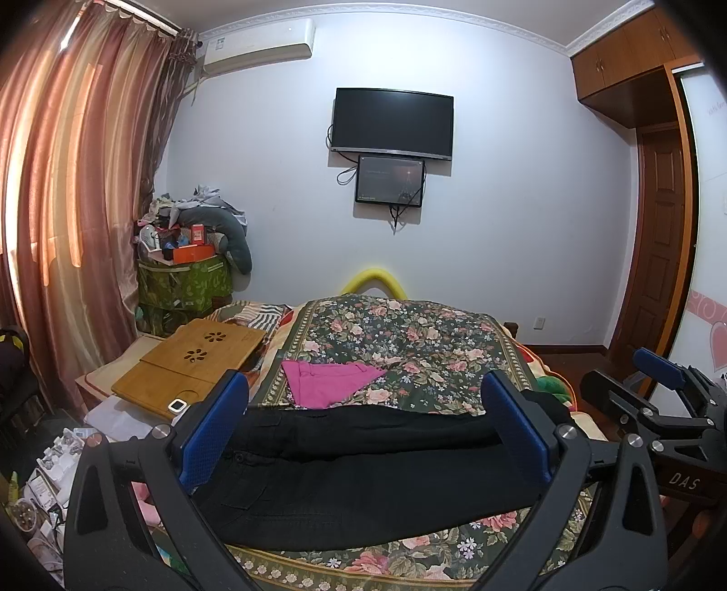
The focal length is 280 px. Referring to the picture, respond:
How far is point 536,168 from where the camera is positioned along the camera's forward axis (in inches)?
60.02

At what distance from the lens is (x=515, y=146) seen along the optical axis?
149.5 centimetres

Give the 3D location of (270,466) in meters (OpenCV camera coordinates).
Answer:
(-0.150, 0.273, 0.363)

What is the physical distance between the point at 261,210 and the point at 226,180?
0.371 meters

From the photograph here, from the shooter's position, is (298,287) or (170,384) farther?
(298,287)

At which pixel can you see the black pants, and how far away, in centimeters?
(364, 482), 31.4 centimeters

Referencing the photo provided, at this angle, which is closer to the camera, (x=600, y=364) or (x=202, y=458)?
(x=202, y=458)

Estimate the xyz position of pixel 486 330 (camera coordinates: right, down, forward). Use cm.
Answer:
(41.3, 12.7, 88.4)

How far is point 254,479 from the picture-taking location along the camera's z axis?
32.7 centimetres

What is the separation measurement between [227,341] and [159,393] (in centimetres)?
33.8

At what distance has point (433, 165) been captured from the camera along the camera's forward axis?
5.196 feet

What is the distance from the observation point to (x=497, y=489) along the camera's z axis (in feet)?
0.925

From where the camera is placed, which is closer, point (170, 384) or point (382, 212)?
point (170, 384)

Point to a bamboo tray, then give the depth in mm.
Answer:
[191,364], 702 mm

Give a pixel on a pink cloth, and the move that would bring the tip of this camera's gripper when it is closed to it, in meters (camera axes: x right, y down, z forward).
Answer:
[325, 380], offset (-0.103, 0.193, 0.574)

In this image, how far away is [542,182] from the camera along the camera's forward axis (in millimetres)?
1547

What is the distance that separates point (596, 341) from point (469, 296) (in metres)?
1.444

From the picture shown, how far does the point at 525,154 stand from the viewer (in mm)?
1504

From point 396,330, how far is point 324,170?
1.187m

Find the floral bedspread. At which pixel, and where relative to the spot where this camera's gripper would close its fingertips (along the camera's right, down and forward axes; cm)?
[409, 337], offset (15.2, 11.4, 80.6)

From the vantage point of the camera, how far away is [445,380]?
0.670 m
